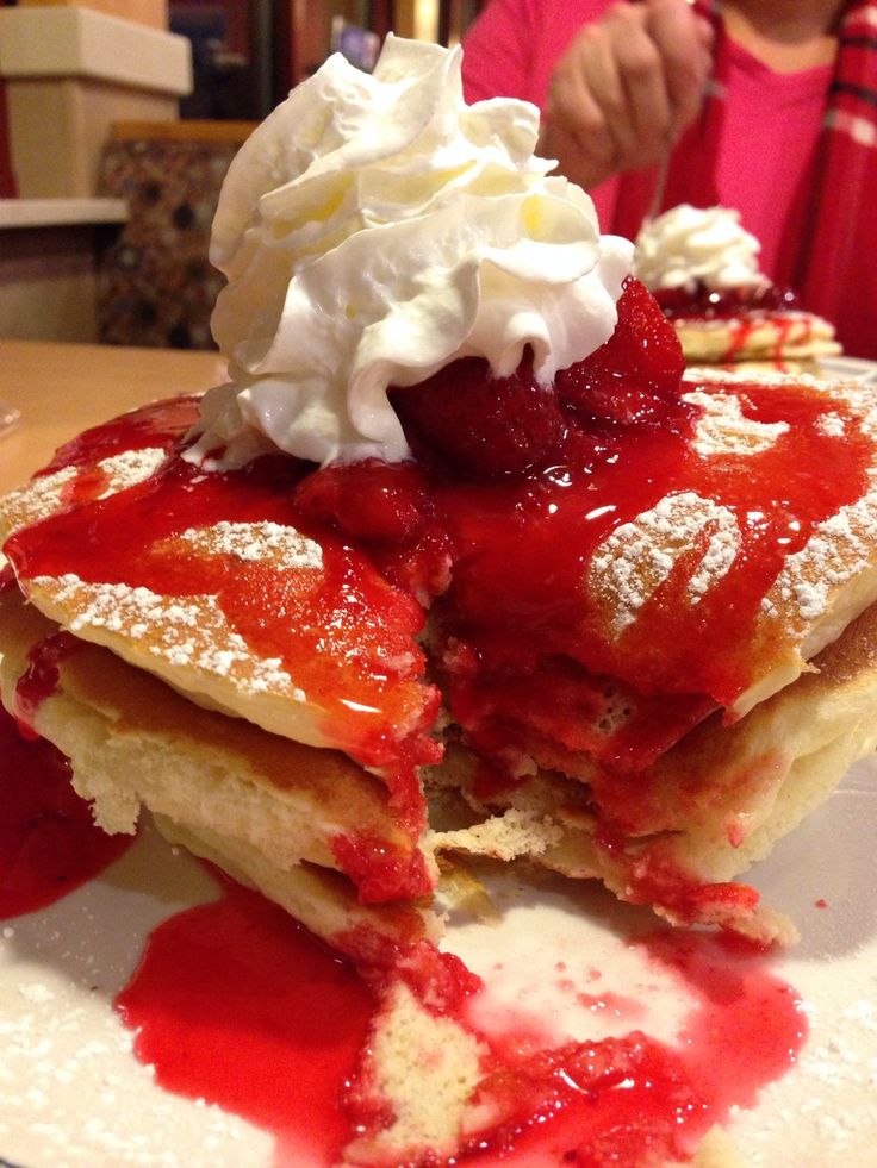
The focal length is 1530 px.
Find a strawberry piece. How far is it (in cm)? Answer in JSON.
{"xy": [483, 419], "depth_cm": 22.4}
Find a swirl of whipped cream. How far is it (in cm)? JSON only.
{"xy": [391, 257], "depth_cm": 23.0}
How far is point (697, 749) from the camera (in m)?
0.225
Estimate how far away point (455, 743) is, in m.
0.247
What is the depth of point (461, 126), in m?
0.246
